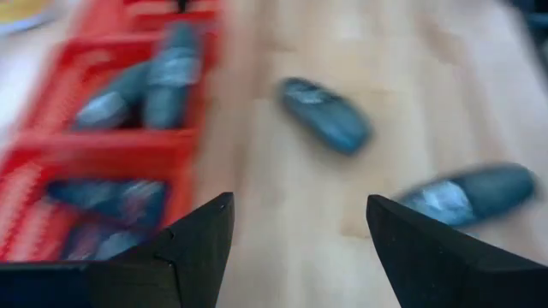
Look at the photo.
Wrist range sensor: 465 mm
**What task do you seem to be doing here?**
Sorting objects into a container

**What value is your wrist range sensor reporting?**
My wrist range sensor is reporting 465 mm.

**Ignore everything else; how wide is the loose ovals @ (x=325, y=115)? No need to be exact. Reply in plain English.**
To fit around the loose ovals @ (x=325, y=115), the fingers should spread 4 cm.

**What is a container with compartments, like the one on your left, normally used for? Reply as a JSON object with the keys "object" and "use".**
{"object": "container with compartments", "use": "keeping small items sorted and stored"}

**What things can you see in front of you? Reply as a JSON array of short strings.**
["red container with compartments", "dark rounded objects", "wooden surface", "black gripper fingers"]

